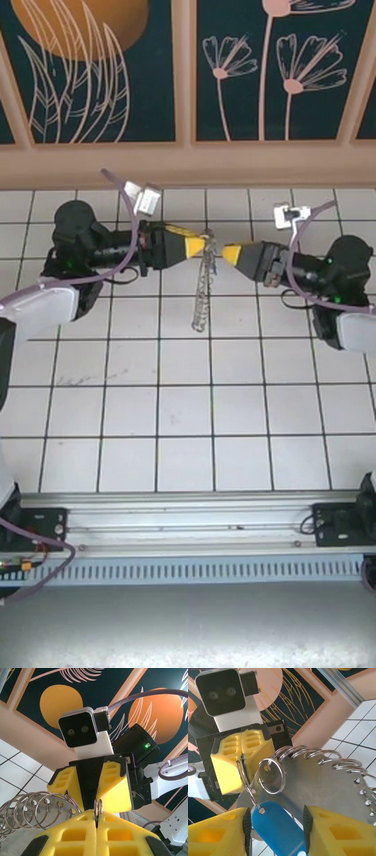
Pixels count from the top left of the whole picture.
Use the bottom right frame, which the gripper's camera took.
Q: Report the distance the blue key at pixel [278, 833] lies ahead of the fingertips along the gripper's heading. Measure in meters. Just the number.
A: 0.010
